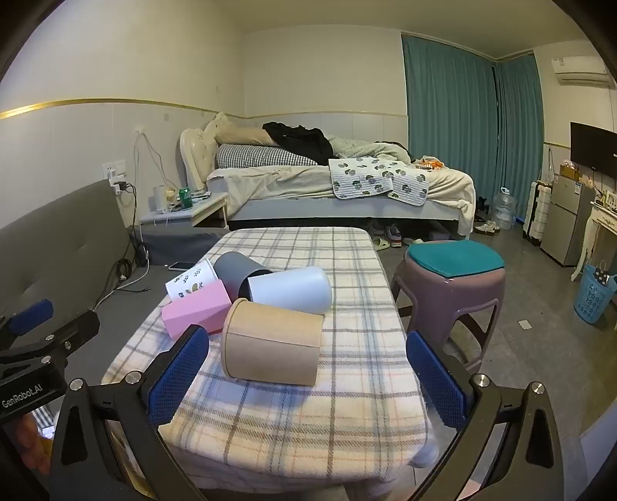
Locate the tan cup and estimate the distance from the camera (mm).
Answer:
[272,343], 196 mm

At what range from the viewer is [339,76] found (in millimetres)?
2324

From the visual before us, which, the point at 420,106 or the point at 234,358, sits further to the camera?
the point at 420,106

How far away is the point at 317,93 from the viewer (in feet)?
8.027

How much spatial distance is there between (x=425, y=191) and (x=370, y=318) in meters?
1.405

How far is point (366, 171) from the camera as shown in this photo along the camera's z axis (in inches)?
57.36

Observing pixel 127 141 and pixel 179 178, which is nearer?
pixel 127 141

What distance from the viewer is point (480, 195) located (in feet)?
9.141

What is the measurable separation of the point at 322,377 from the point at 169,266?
36.13 inches

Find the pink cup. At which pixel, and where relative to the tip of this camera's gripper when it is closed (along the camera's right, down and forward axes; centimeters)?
(197, 310), offset (-14.0, 2.8, 14.2)

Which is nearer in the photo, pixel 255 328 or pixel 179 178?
pixel 255 328

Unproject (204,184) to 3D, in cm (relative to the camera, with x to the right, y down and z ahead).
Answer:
(-77.4, -55.6, 159.6)

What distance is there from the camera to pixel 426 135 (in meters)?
2.560

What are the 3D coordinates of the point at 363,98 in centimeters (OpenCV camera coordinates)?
(69.0, -202.1, 243.0)

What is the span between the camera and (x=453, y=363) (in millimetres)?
71

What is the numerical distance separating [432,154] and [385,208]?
195.2 cm

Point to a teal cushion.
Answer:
(456, 258)

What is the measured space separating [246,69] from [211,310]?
3335 mm

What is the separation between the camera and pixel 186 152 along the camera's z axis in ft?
4.517

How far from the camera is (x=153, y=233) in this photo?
0.898 meters
